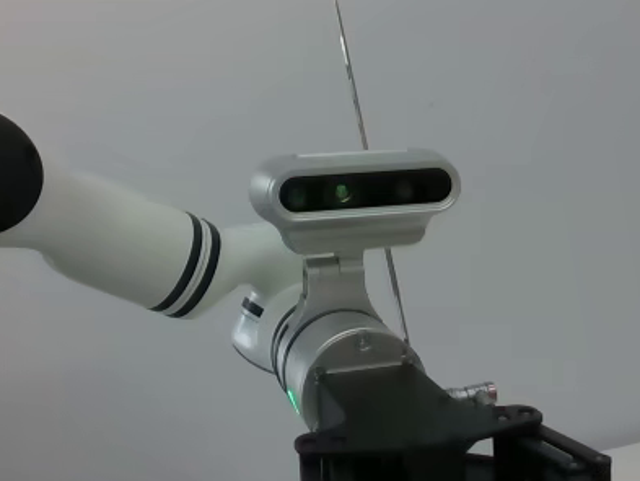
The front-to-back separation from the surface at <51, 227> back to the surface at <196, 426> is 374 mm.
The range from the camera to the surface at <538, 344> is 856 mm.
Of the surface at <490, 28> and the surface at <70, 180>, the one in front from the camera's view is the surface at <70, 180>.
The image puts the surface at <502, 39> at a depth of 837 mm.
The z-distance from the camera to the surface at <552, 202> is 851 mm.
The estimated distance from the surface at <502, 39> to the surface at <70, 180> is 476 mm.
